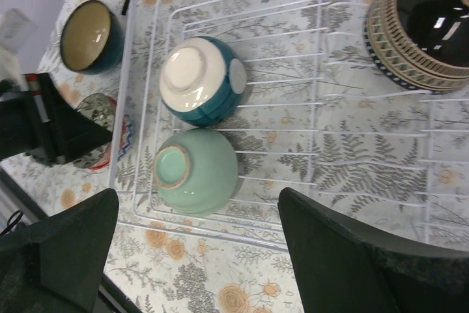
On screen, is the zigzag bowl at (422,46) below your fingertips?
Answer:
No.
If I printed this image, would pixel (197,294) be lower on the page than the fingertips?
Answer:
Yes.
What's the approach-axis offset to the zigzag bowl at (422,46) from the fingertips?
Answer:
4.8 inches or so.
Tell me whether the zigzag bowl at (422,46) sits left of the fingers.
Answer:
no
